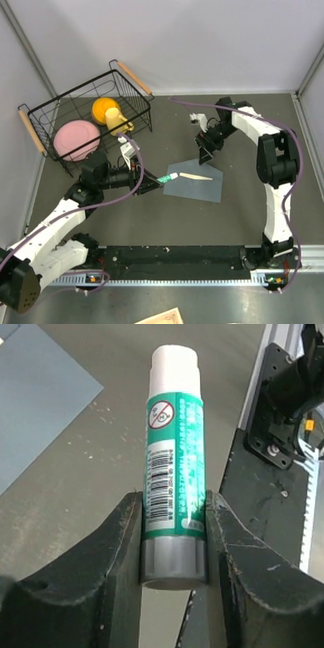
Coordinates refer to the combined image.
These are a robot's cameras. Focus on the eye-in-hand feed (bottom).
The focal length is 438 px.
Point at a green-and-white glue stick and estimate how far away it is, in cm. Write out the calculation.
Pixel: (174, 472)
Edge pixels: (145, 467), (205, 467)
Size in pixels = 205 - 145 = 60 px
Real size ~ 1.8 cm
Depth = focal length * real size / size in pixels = 438 * 1.8 / 60 = 13.1 cm
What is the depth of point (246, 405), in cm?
53.8
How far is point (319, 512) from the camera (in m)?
0.523
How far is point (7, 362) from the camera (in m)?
0.378
